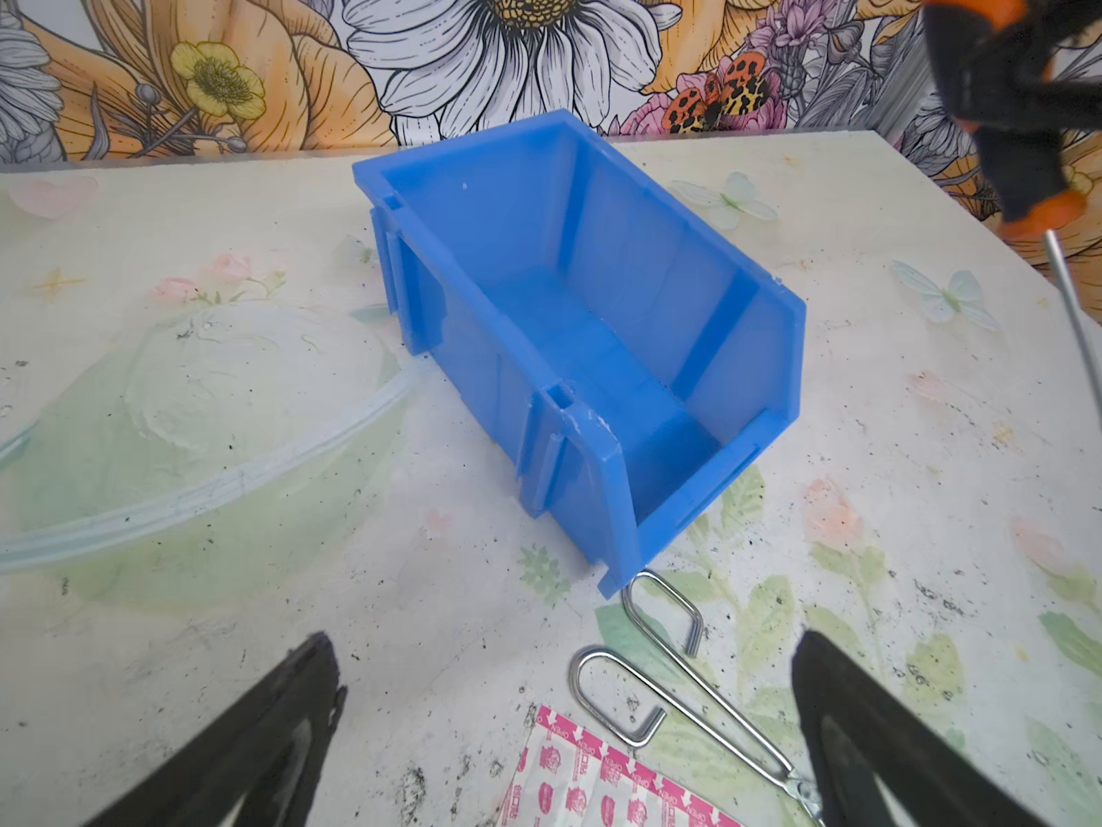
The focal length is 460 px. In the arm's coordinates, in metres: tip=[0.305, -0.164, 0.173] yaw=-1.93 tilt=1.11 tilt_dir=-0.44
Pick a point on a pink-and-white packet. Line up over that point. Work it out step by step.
Pink-and-white packet: pixel (577, 785)
Spot straight below the gripper: (513, 725)
Gap right in the image: about 0.031 m
Gap up in the image: about -0.022 m
Image right, in the arm's axes = (cos(yaw), sin(yaw)) = (cos(-1.93), sin(-1.93)) = (-0.352, -0.936)
Image up, in the arm's axes = (-sin(yaw), cos(yaw)) = (0.936, -0.352)
Move = gap right * image right + gap up * image up = 0.031 * (-0.352, -0.936) + (-0.022) * (0.936, -0.352) = (-0.032, -0.021) m
New position = tip + move = (0.305, -0.164) + (-0.032, -0.021) = (0.273, -0.185) m
Length of the move = sqrt((-0.032)^2 + (-0.021)^2) = 0.038 m
Lined up already (within 0.02 m)? 0.038 >= 0.02, so no
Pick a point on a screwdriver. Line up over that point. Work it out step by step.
Screwdriver: pixel (1041, 202)
Spot straight below the gripper: (513, 725)
Gap right in the image: about 0.133 m
Gap up in the image: about 0.107 m
Image right, in the arm's axes = (cos(yaw), sin(yaw)) = (cos(-1.93), sin(-1.93)) = (-0.352, -0.936)
Image up, in the arm's axes = (-sin(yaw), cos(yaw)) = (0.936, -0.352)
Move = gap right * image right + gap up * image up = 0.133 * (-0.352, -0.936) + 0.107 * (0.936, -0.352) = (0.053, -0.162) m
New position = tip + move = (0.305, -0.164) + (0.053, -0.162) = (0.358, -0.326) m
Length of the move = sqrt(0.053^2 + (-0.162)^2) = 0.170 m
Lined up already (within 0.02 m)? 0.170 >= 0.02, so no
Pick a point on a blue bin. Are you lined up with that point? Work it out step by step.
Blue bin: pixel (614, 340)
Spot straight below the gripper: (513, 725)
Gap right in the image: about 0.062 m
Gap up in the image: about 0.233 m
Image right, in the arm's axes = (cos(yaw), sin(yaw)) = (cos(-1.93), sin(-1.93)) = (-0.352, -0.936)
Image up, in the arm's axes = (-sin(yaw), cos(yaw)) = (0.936, -0.352)
Move = gap right * image right + gap up * image up = 0.062 * (-0.352, -0.936) + 0.233 * (0.936, -0.352) = (0.196, -0.140) m
New position = tip + move = (0.305, -0.164) + (0.196, -0.140) = (0.501, -0.304) m
Length of the move = sqrt(0.196^2 + (-0.140)^2) = 0.241 m
Lined up (within 0.02 m)? 0.241 >= 0.02, so no
